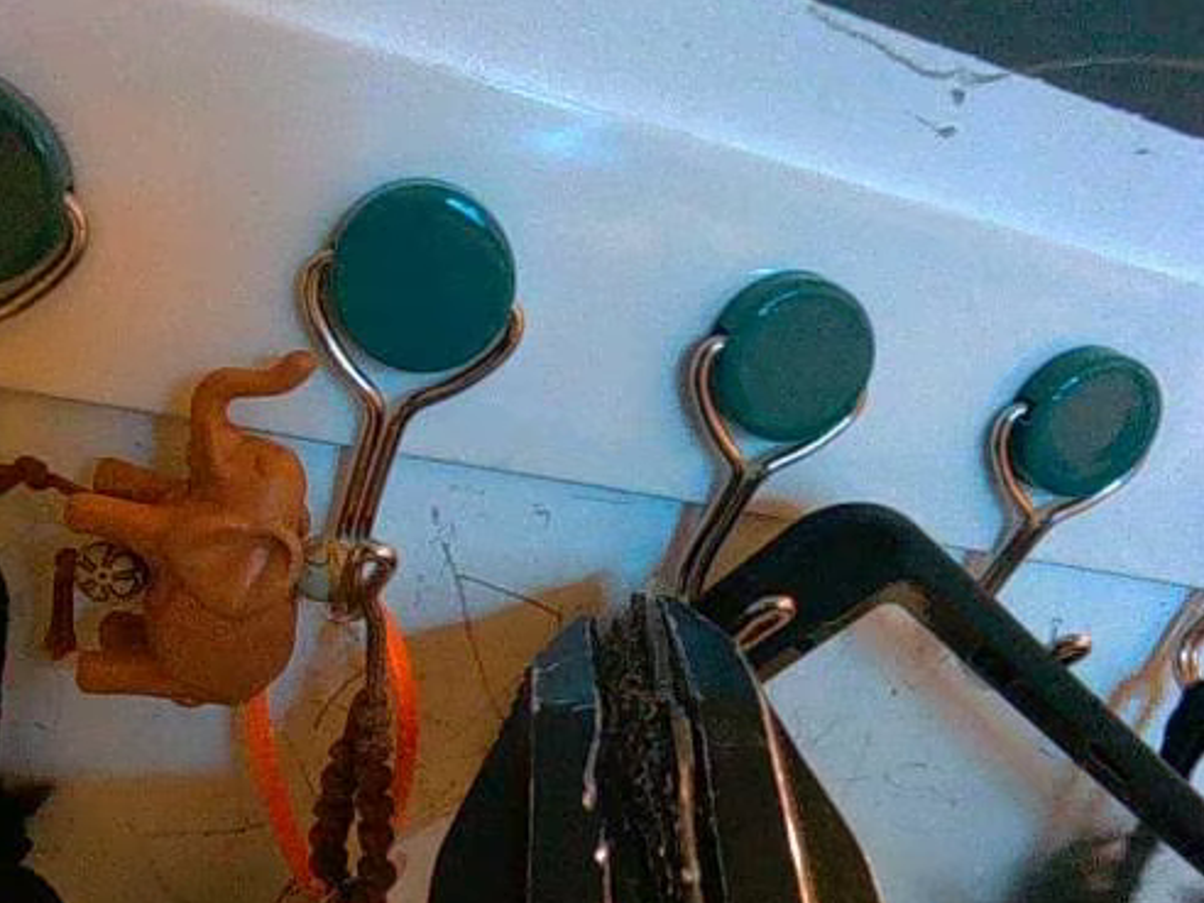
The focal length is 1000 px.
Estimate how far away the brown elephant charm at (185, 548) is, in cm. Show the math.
True size ≈ 3.1 cm
Opposite edges: (179, 700), (192, 400)
Apparent size = sqrt((192 - 179)^2 + (700 - 400)^2) = 300 px
Distance = focal length * true size / apparent size = 1000 * 3.1 / 300 = 10.3 cm
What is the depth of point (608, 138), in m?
0.103
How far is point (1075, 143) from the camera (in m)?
0.116
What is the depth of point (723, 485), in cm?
12.0
